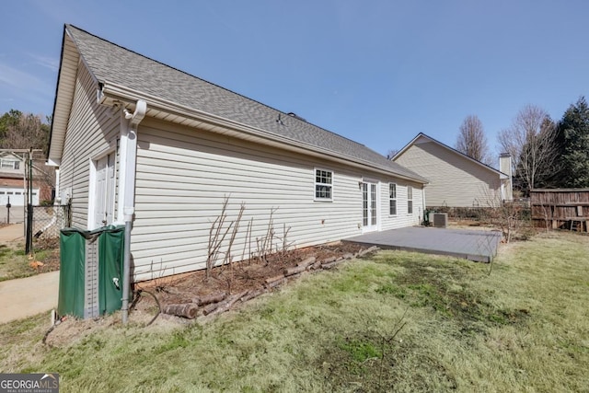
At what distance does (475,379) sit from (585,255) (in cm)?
783

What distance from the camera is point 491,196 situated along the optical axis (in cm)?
1797

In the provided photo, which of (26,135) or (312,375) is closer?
(312,375)

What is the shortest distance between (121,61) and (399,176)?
1119cm

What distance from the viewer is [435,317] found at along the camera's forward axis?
3207mm

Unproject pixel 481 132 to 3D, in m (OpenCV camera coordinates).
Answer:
(24.31, -8.24, 32.50)

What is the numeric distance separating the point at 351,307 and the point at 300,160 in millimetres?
4390

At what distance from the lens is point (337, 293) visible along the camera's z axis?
4.01 meters

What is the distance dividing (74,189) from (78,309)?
5.47m

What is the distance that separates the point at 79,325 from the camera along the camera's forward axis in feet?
9.36

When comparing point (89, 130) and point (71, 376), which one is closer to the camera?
point (71, 376)

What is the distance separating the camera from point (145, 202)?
395 cm

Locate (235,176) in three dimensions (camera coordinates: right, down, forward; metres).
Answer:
(-1.25, -0.43, 5.27)

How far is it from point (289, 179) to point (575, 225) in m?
13.9

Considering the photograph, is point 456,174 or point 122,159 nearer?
point 122,159

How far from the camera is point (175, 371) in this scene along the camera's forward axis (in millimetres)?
2133

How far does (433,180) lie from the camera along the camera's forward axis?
20.9 metres

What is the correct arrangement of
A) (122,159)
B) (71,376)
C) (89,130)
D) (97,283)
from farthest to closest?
(89,130), (122,159), (97,283), (71,376)

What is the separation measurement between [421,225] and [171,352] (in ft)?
48.8

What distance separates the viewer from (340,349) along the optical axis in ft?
8.13

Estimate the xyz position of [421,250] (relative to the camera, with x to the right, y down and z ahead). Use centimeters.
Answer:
(352, 151, 697)

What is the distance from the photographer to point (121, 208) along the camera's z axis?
3.78 metres

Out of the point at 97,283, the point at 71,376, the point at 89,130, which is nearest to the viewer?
the point at 71,376
